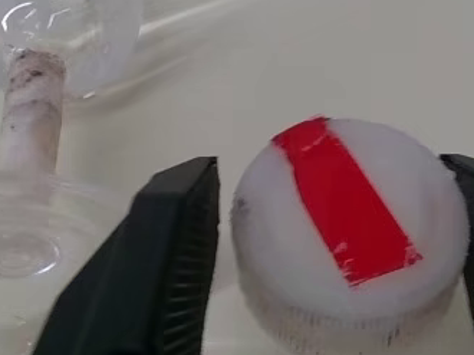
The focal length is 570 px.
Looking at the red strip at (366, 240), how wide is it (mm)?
11 millimeters.

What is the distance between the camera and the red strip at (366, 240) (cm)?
8.1 centimeters.

